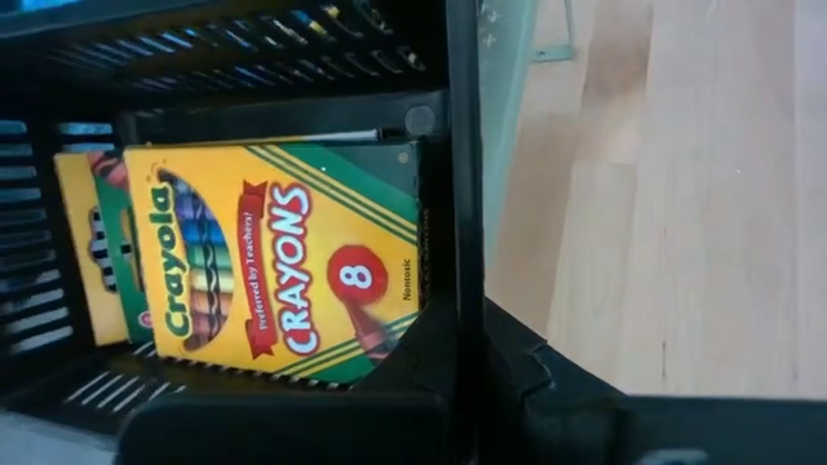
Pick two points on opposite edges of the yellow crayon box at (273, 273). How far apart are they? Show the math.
Real size ≈ 9.0 cm
Edges: (272, 144), (274, 372)
Apparent size = √((274 - 272)² + (372 - 144)²) = 228 px
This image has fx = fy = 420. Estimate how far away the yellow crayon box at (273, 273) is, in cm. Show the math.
Depth = focal length · real size / apparent size = 420 · 9.0 / 228 = 16.6 cm
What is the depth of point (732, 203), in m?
0.281
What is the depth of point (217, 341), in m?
0.175
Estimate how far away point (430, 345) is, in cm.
7.3
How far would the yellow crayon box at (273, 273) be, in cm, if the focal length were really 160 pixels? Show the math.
Depth = focal length · real size / apparent size = 160 · 9.0 / 228 = 6.3 cm
